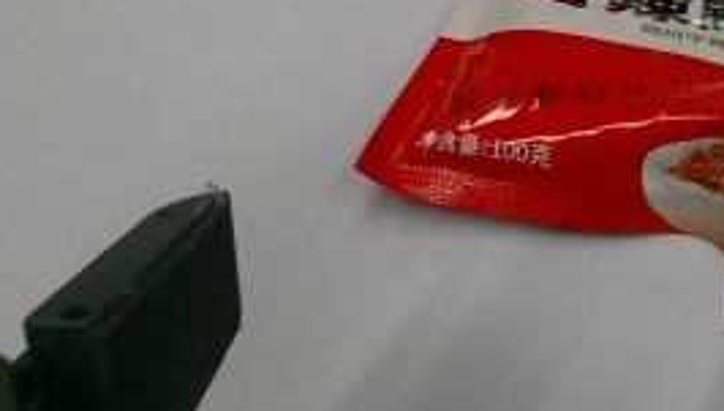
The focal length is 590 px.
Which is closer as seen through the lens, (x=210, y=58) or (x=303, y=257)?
(x=303, y=257)

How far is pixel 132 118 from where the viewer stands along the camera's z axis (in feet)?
0.67

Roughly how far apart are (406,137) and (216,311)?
89 mm

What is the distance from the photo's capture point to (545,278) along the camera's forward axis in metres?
0.15

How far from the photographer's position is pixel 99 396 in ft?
0.21

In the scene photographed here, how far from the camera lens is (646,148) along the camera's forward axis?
141 mm

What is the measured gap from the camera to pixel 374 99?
19.3 cm

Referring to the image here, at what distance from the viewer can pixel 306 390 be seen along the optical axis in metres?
0.14

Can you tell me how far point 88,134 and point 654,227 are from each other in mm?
178

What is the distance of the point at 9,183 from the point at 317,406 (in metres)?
0.13

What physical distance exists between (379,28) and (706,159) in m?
0.12

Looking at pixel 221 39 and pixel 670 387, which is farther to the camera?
pixel 221 39

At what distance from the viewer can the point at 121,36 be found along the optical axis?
23.1 cm

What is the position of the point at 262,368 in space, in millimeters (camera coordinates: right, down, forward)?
(-24, 40, 149)

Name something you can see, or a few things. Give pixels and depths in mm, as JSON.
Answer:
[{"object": "packet", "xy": [687, 63], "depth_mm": 157}]

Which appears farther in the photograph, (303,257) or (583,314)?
(303,257)

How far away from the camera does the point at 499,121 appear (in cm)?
15.6

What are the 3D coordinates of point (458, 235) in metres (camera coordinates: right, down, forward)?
(0.027, 0.008, 0.160)
